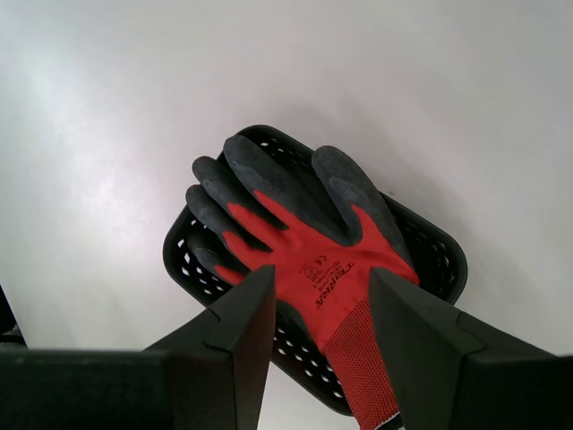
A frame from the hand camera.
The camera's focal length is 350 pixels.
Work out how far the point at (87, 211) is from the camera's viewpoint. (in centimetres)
33.6 cm.
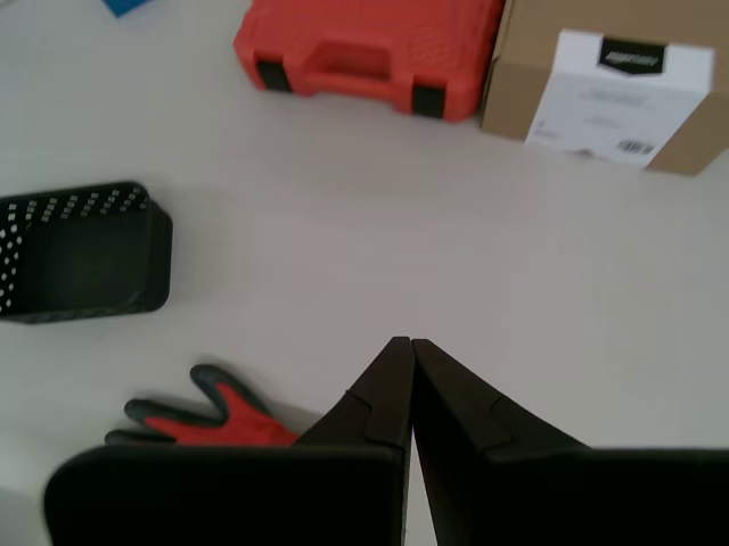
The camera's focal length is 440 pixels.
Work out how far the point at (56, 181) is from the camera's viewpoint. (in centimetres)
50.8 cm.
